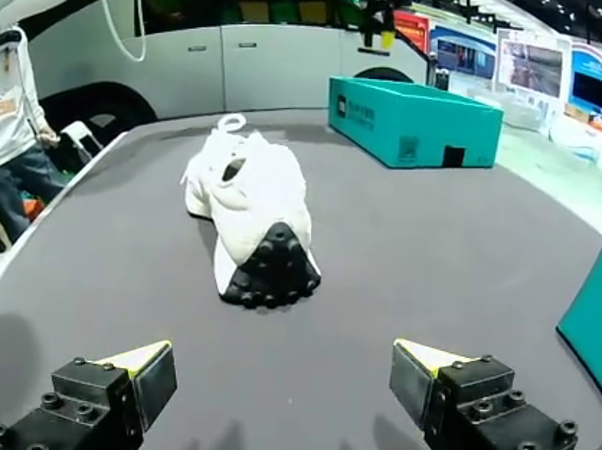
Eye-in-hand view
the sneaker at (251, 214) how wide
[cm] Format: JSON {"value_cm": 7.8}
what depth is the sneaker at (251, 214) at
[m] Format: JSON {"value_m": 0.225}
